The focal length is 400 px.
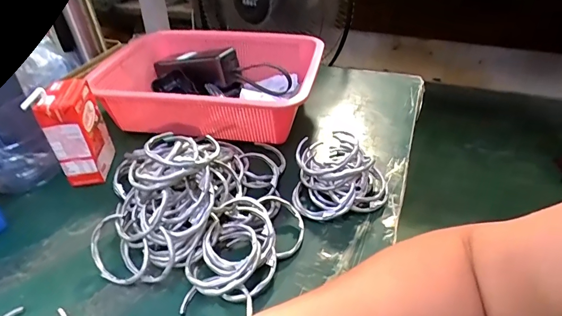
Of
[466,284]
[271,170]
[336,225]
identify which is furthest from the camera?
[271,170]

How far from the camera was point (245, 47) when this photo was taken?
0.617 m

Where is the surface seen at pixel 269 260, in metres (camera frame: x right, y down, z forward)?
(-0.010, 0.092, 0.353)

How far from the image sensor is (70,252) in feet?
1.292

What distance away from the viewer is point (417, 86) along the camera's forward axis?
621mm

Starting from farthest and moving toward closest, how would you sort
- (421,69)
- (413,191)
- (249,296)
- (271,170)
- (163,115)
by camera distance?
(421,69) → (413,191) → (163,115) → (271,170) → (249,296)

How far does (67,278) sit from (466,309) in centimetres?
33.9

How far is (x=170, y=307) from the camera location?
0.340 metres

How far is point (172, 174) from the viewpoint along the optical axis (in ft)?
1.126

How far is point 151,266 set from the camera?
0.366 metres

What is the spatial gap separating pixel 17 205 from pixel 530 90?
7.420 feet

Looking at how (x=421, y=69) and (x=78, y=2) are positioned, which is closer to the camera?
(x=78, y=2)

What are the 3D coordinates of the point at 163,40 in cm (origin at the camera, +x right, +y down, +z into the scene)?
(-18.7, -18.7, 62.7)

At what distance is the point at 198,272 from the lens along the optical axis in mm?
360

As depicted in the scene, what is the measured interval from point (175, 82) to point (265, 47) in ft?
0.483

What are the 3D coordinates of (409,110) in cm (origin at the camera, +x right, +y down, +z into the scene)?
(18.6, -6.9, 57.2)

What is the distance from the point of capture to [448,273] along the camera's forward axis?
0.280 meters

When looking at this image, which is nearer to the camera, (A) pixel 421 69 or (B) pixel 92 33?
(B) pixel 92 33

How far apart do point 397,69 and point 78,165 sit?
2246 mm

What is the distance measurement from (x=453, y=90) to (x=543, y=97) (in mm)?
492

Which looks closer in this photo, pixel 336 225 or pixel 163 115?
pixel 336 225

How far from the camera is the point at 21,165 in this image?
1.535 ft

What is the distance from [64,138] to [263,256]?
259 mm
